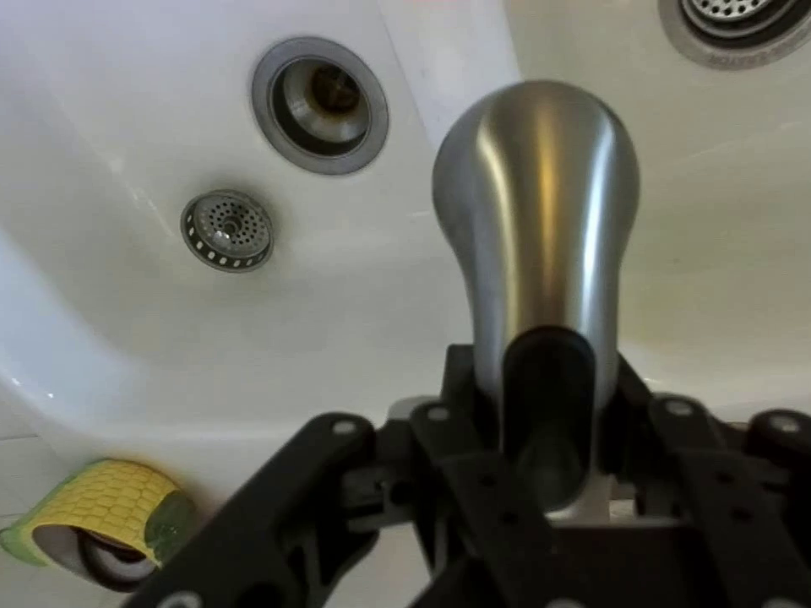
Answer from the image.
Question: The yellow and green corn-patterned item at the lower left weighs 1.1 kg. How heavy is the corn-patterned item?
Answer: 1.1 kg

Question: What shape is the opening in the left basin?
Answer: Round

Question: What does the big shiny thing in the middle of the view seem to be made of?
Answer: Brushed metal

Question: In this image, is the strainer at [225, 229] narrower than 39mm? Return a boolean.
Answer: False

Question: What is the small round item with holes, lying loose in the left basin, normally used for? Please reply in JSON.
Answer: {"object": "sink strainer", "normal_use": "catching food scraps while letting water drain"}

